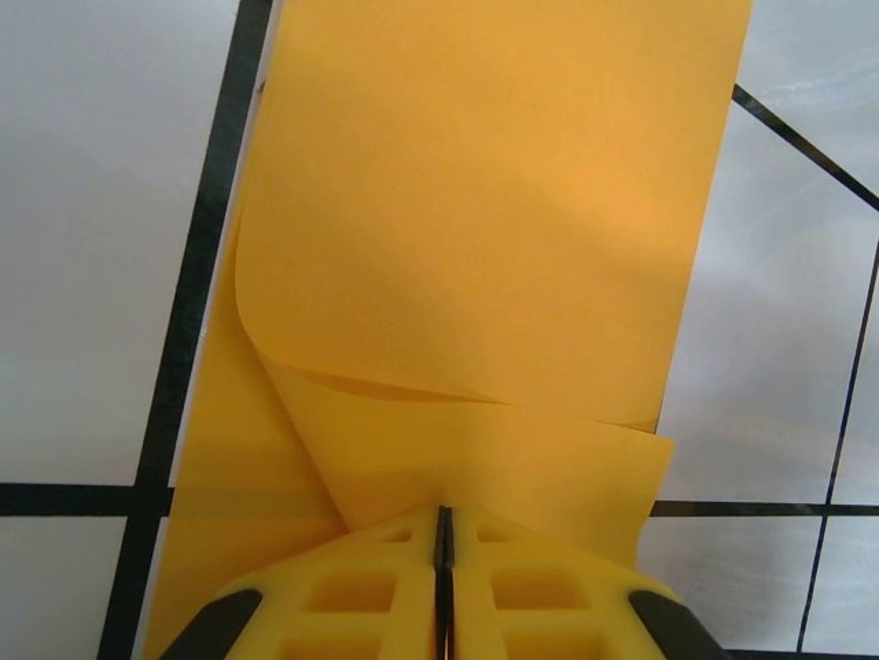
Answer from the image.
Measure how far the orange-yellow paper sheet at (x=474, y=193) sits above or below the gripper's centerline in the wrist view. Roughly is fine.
up: 5 centimeters
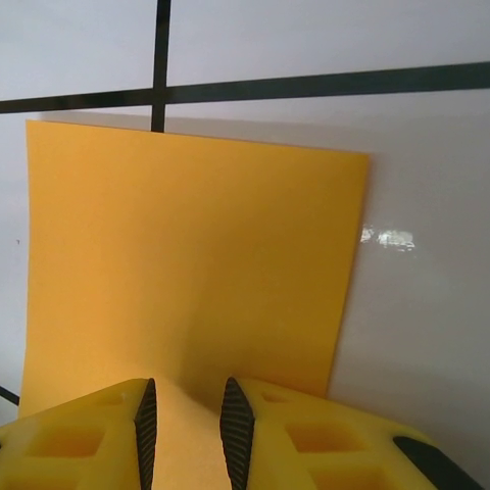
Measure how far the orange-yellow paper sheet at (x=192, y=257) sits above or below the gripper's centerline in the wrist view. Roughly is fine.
up: 3 centimeters
